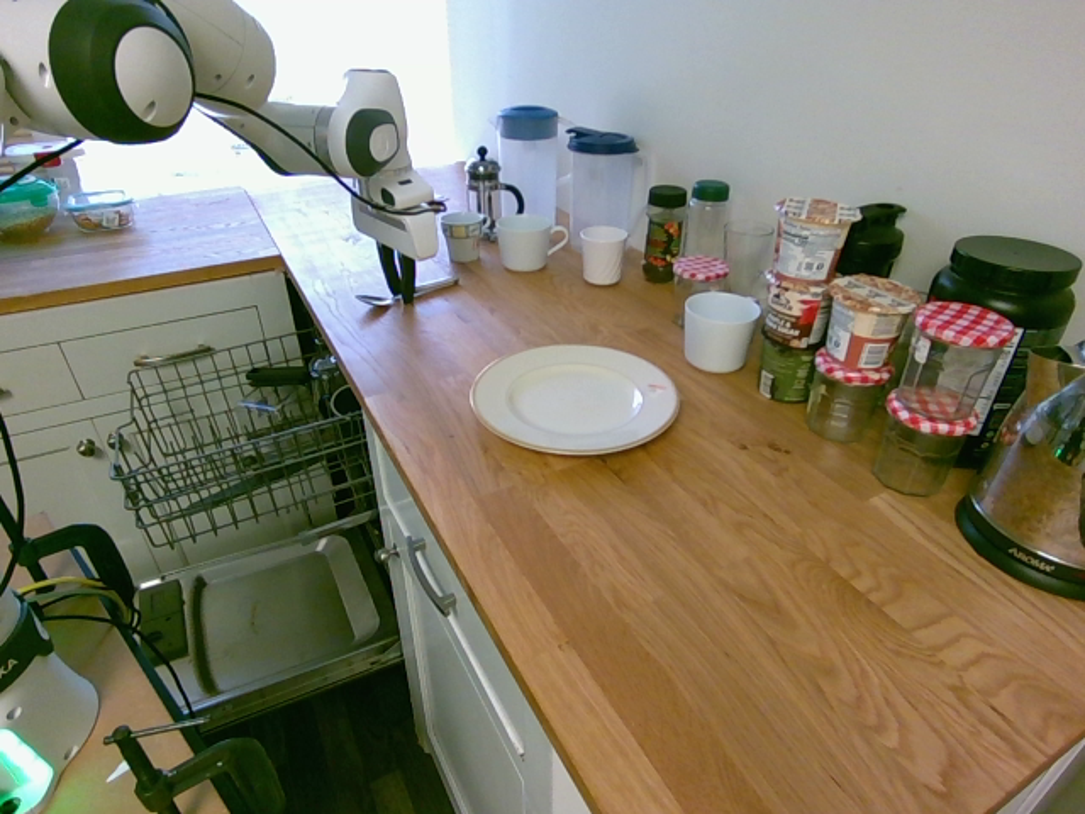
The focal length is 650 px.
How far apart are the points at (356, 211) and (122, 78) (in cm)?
61.2
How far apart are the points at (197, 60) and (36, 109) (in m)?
0.151
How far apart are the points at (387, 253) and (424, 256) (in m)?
0.123
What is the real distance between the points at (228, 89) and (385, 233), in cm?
39.7
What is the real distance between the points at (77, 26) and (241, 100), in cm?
21.0
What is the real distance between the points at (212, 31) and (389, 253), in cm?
49.9
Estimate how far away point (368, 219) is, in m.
1.056
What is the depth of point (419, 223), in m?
0.960
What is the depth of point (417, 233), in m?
0.962
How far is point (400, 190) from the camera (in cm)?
94.8
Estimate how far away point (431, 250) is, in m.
0.986
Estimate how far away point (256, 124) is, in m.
0.825
